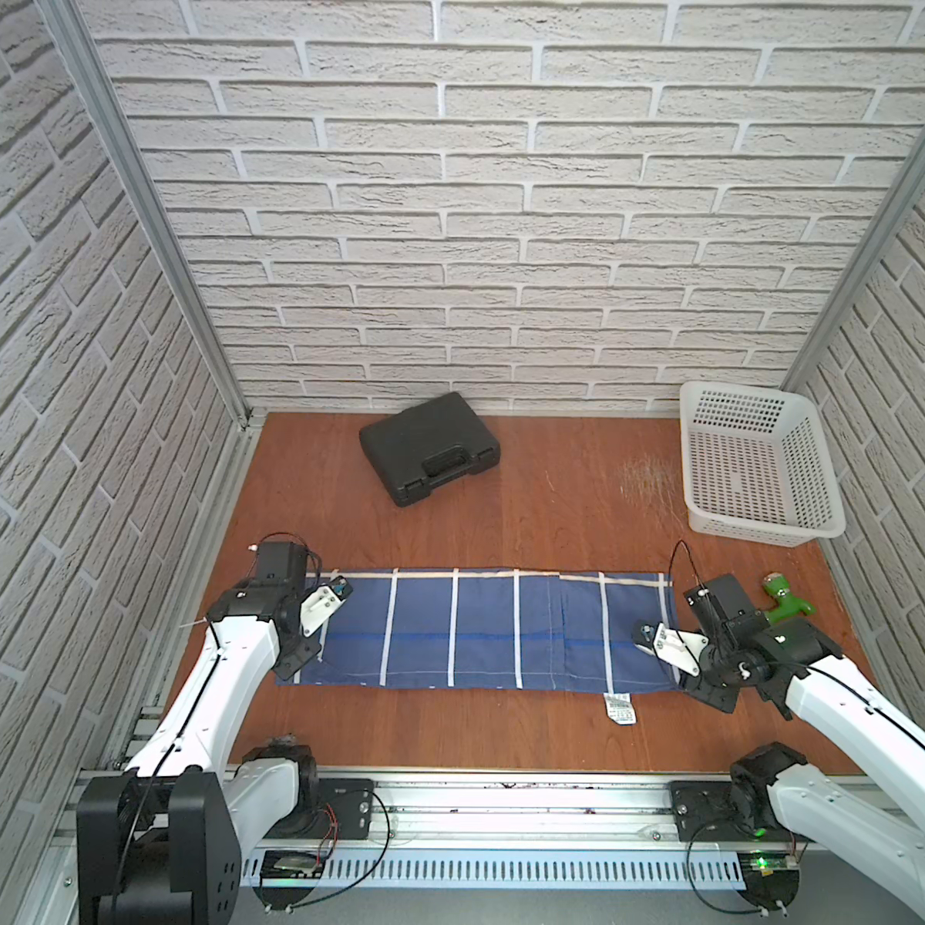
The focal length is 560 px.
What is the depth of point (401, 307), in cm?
106.7
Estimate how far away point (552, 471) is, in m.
1.136
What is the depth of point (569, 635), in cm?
90.4
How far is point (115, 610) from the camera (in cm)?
84.6
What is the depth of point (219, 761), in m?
0.458
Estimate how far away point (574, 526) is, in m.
1.057
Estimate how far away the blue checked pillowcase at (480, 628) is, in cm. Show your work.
Edges: (480, 569), (480, 687)
Actual size ~ 19.2 cm
Size in pixels = 687 - 569 = 118 px
Distance = focal length * actual size / size in pixels = 560 * 19.2 / 118 = 91.1 cm
